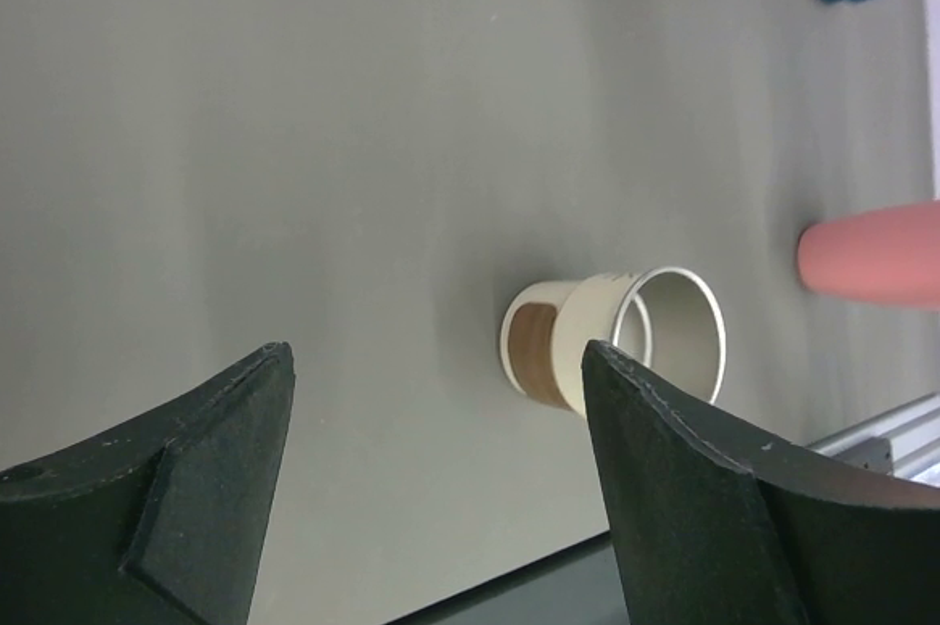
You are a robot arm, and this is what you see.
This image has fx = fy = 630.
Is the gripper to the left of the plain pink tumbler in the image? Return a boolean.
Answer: true
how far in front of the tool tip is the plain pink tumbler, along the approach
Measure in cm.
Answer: 21.0
